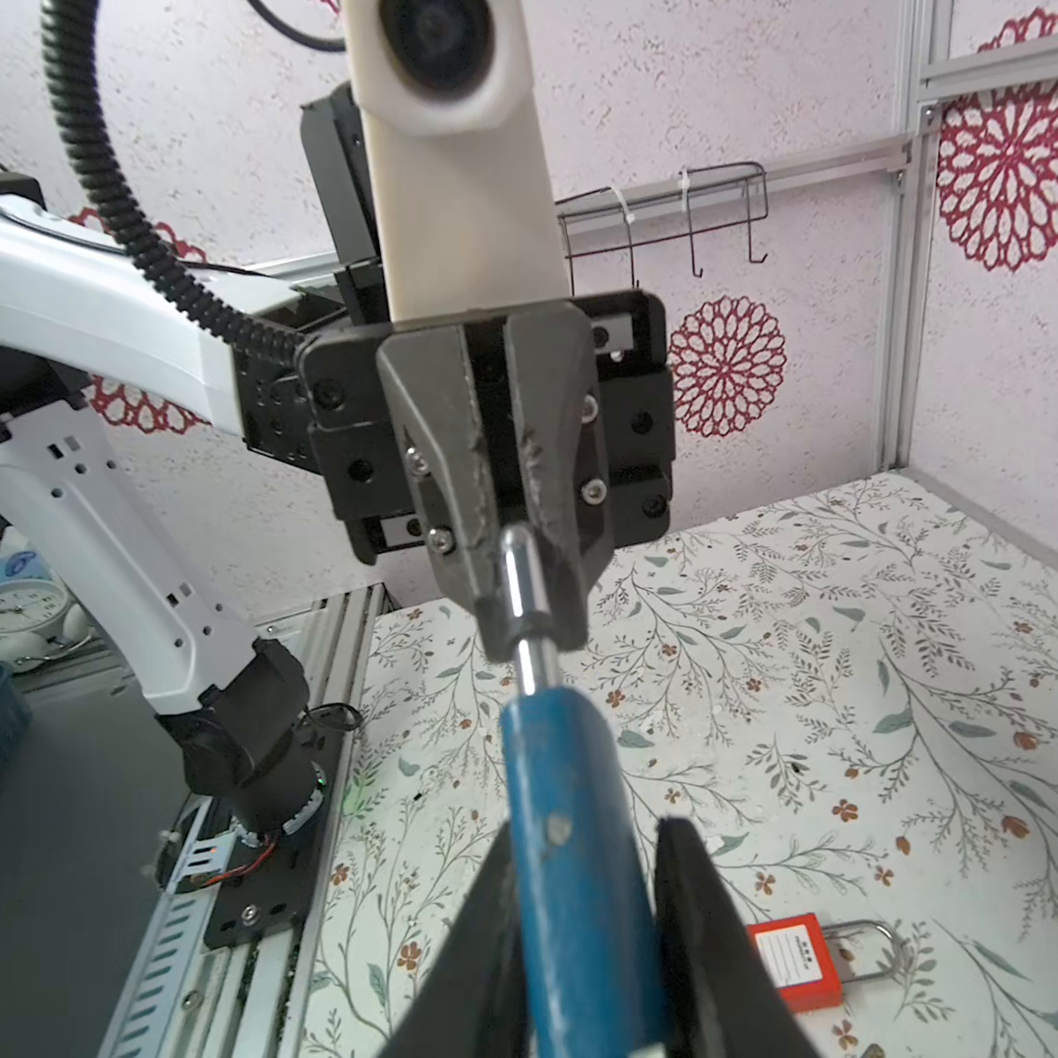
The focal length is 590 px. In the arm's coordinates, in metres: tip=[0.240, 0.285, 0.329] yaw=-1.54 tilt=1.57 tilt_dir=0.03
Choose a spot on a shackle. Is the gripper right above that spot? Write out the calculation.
Shackle: pixel (524, 596)
Going straight down, the gripper lands at: (593, 850)
Offset right in the image ≈ -0.005 m
Offset up in the image ≈ 0.014 m
Image right, in the arm's axes = (cos(yaw), sin(yaw)) = (cos(-1.54), sin(-1.54)) = (0.031, -1.000)
Image up, in the arm's axes = (-sin(yaw), cos(yaw)) = (1.000, 0.031)
Move = offset right × image right + offset up × image up = -0.005 × (0.031, -1.000) + 0.014 × (1.000, 0.031) = (0.014, 0.005) m
Goal = tip + move = (0.240, 0.285) + (0.014, 0.005) = (0.254, 0.290) m
Distance to move = √(0.014² + 0.005²) = 0.015 m
Lined up (within 0.02 m)? 0.015 < 0.02, so yes
